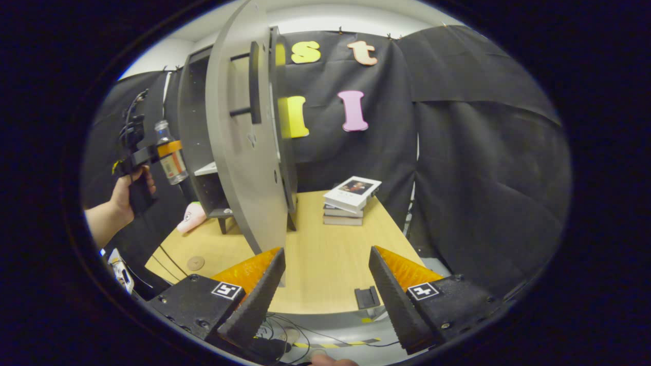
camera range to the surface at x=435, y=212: 34.9 inches
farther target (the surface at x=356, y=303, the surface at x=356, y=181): The surface at x=356, y=181
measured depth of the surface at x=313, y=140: 35.5 inches
